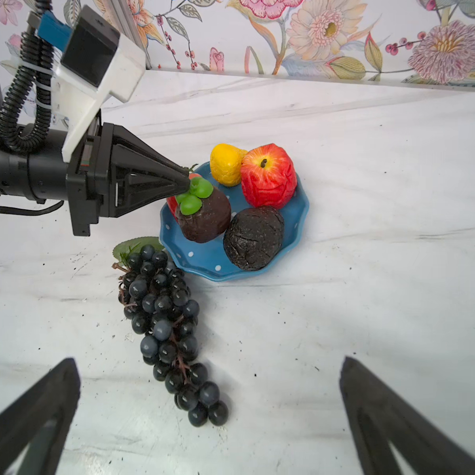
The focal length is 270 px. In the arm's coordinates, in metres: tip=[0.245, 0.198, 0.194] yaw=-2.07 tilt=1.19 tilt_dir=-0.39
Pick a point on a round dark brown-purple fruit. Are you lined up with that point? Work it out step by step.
Round dark brown-purple fruit: pixel (253, 240)
Spot straight below the gripper: (265, 434)
Gap right in the picture ≈ 0.014 m (as if seen from straight overhead; perspective puts the point's pixel left of the landing spot)
Gap up in the picture ≈ 0.144 m
Picture right, in the arm's axes = (cos(yaw), sin(yaw)) = (cos(-2.07), sin(-2.07)) = (-0.479, -0.878)
Picture up, in the arm's axes = (-sin(yaw), cos(yaw)) = (0.878, -0.479)
Move = gap right × picture right + gap up × picture up = 0.014 × (-0.479, -0.878) + 0.144 × (0.878, -0.479) = (0.120, -0.081) m
Target = tip + move = (0.245, 0.198) + (0.120, -0.081) = (0.365, 0.117) m
Distance to move = √(0.120² + (-0.081)²) = 0.145 m
Lined up (within 0.02 m)? 0.145 ≥ 0.02, so no
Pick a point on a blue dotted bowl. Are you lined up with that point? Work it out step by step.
Blue dotted bowl: pixel (202, 259)
Spot straight below the gripper: (265, 434)
Gap right in the picture ≈ -0.055 m
Gap up in the picture ≈ 0.167 m
Picture right, in the arm's axes = (cos(yaw), sin(yaw)) = (cos(-2.07), sin(-2.07)) = (-0.479, -0.878)
Picture up, in the arm's axes = (-sin(yaw), cos(yaw)) = (0.878, -0.479)
Move = gap right × picture right + gap up × picture up = -0.055 × (-0.479, -0.878) + 0.167 × (0.878, -0.479) = (0.173, -0.032) m
Target = tip + move = (0.245, 0.198) + (0.173, -0.032) = (0.418, 0.166) m
Distance to move = √(0.173² + (-0.032)²) = 0.176 m
Lined up (within 0.02 m)? 0.176 ≥ 0.02, so no
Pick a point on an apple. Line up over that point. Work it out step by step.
Apple: pixel (268, 175)
Spot straight below the gripper: (265, 434)
Gap right in the picture ≈ 0.041 m
Gap up in the picture ≈ 0.215 m
Picture right, in the arm's axes = (cos(yaw), sin(yaw)) = (cos(-2.07), sin(-2.07)) = (-0.479, -0.878)
Picture up, in the arm's axes = (-sin(yaw), cos(yaw)) = (0.878, -0.479)
Move = gap right × picture right + gap up × picture up = 0.041 × (-0.479, -0.878) + 0.215 × (0.878, -0.479) = (0.169, -0.139) m
Target = tip + move = (0.245, 0.198) + (0.169, -0.139) = (0.414, 0.059) m
Distance to move = √(0.169² + (-0.139)²) = 0.219 m
Already lined up (within 0.02 m)? 0.219 ≥ 0.02, so no
